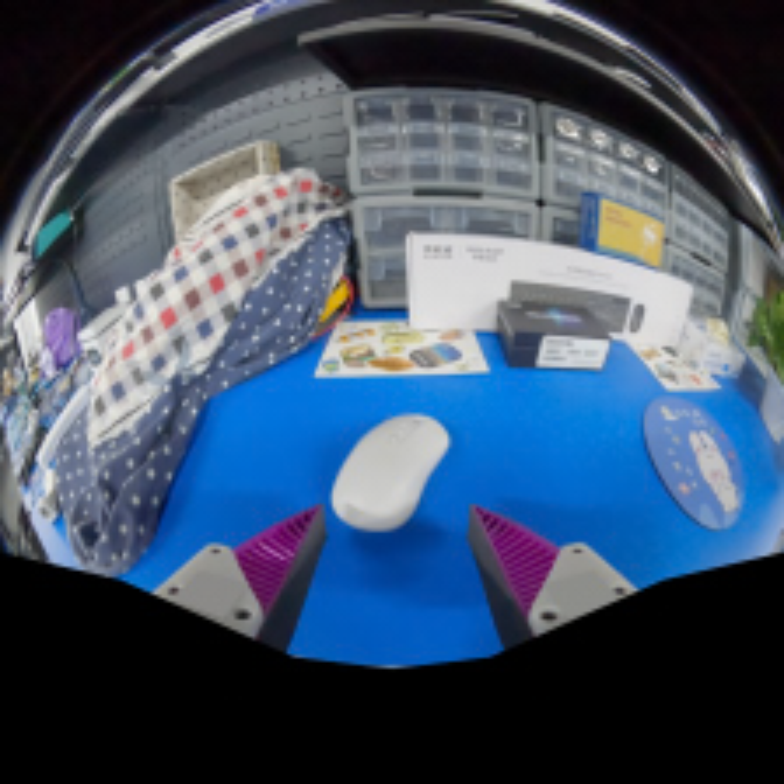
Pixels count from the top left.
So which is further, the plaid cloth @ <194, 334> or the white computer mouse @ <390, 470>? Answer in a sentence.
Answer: Of the plaid cloth @ <194, 334> and the white computer mouse @ <390, 470>, the one with the larger depth is the plaid cloth.
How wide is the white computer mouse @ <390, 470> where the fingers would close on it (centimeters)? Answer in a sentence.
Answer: To fit around the white computer mouse @ <390, 470>, the fingers should spread 6.2 centimeters.
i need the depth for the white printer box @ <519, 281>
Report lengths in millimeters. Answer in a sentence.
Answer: Seen from the camera, the white printer box @ <519, 281> lies at a depth of 375 millimeters.
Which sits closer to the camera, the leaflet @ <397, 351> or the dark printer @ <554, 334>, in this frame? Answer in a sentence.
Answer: In this photo, of the leaflet @ <397, 351> and the dark printer @ <554, 334>, the one closer to the camera is the dark printer.
